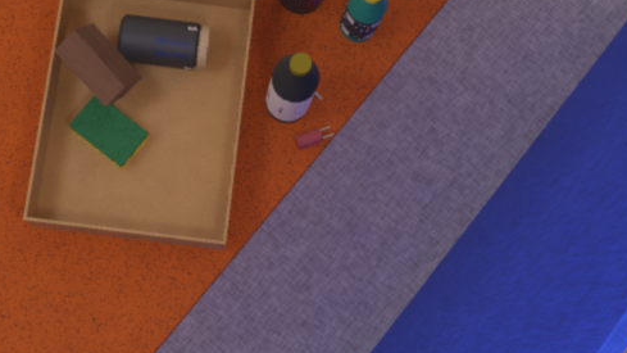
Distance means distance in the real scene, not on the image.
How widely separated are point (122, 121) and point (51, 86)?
121 mm

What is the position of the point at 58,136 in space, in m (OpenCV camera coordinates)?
(-0.401, -0.062, 1.455)

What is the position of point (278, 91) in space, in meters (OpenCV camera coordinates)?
(-0.050, -0.123, 1.367)

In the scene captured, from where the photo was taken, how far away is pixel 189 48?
1.43m

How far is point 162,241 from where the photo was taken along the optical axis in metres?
1.44

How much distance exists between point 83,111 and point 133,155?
105 mm

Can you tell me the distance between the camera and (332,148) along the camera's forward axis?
2.24 meters

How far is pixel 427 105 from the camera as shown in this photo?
7.504ft

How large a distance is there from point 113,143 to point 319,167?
0.85 m

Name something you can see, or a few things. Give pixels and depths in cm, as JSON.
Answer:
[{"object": "block", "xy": [98, 63], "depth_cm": 137.8}, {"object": "jar", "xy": [164, 43], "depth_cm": 142.9}, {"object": "bottle", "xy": [291, 87], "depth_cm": 134.9}]

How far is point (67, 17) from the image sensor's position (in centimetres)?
147.9

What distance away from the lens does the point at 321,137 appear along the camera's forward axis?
148.8cm

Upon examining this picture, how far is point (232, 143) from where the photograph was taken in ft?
4.88

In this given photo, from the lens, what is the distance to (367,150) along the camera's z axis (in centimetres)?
224.8
